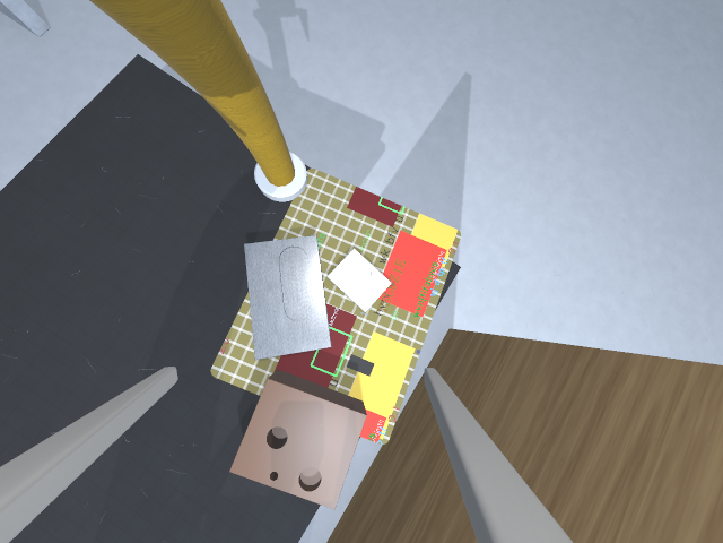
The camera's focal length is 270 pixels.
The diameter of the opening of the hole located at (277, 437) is 28 mm.
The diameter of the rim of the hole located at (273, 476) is 11 mm.
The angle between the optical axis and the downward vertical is 10 degrees.
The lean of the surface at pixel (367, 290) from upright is 90 degrees.
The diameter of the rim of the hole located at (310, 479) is 30 mm.
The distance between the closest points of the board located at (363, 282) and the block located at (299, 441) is 136 mm.
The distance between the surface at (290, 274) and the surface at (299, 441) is 244 mm.
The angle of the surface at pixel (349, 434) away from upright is 90 degrees.
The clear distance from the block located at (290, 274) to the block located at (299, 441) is 23 mm.
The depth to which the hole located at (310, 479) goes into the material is 13 mm.
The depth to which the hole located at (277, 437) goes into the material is 32 mm.
